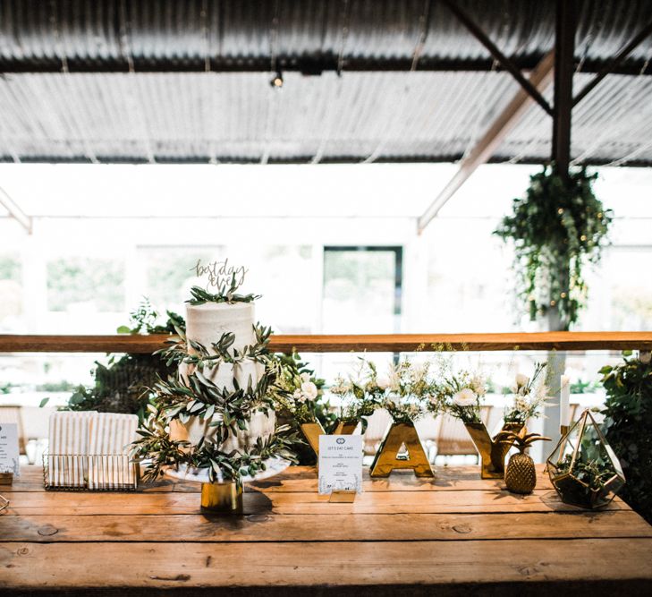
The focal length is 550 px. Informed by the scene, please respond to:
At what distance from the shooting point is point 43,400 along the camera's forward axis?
2.77 m

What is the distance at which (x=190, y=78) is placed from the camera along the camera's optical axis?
4641 mm

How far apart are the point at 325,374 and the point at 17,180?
581 centimetres

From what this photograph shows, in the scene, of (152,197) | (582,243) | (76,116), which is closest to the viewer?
(582,243)

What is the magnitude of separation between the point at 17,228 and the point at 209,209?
259cm

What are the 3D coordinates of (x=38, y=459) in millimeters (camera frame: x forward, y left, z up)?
(3172, 1653, -924)

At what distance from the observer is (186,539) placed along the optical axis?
1392 millimetres

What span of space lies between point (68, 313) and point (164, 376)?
5.96m

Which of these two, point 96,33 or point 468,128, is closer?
point 96,33

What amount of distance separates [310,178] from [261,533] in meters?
5.43

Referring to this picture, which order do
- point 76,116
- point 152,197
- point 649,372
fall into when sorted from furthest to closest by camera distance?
point 152,197
point 76,116
point 649,372

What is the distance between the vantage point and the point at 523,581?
49.4 inches

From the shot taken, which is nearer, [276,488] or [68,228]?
[276,488]

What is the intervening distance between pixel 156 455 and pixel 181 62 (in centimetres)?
381

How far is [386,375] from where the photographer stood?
174 centimetres

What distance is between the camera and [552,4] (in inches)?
164

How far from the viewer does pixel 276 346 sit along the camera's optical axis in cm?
195

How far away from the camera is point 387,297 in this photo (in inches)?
310

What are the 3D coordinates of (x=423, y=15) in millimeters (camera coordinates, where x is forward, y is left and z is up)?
(4184, -738, 2140)

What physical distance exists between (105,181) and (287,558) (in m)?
6.06

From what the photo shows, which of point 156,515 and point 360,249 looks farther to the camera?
point 360,249

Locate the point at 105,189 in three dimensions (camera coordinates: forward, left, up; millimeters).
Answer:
(6605, 2630, 1305)

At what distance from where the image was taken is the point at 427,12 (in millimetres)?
4172
